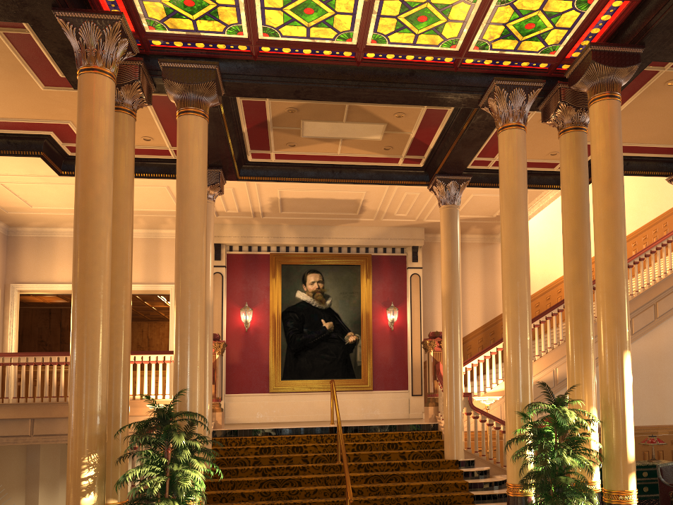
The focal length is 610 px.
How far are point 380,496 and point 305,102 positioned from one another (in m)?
5.92

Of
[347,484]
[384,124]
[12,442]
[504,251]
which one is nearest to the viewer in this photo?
[504,251]

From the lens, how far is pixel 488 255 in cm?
1627

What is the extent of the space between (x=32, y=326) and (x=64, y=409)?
7.19m

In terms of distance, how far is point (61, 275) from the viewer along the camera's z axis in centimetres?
1542

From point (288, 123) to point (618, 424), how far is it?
6464 millimetres

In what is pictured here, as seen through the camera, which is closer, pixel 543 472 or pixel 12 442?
pixel 543 472

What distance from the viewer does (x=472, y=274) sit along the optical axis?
52.9ft

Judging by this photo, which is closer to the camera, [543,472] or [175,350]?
[543,472]

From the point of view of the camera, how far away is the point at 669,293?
1237 centimetres

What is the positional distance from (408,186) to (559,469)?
7.51 metres

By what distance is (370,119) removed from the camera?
9695 mm

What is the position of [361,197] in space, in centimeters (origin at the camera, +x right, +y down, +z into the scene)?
(52, -115, 1347)

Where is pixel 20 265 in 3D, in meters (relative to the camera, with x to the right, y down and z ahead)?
(-7.48, 0.37, 15.42)

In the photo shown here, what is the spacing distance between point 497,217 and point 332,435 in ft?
23.0

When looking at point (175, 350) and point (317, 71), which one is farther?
point (317, 71)

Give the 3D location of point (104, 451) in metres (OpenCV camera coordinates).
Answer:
(-2.27, 1.96, 6.01)

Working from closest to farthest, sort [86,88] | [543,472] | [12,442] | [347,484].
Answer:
[543,472] < [86,88] < [347,484] < [12,442]

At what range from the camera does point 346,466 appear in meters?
8.58

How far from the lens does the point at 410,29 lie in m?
7.49

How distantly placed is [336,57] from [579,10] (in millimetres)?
2846

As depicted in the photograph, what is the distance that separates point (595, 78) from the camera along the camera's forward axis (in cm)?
726

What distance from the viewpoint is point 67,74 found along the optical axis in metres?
7.99
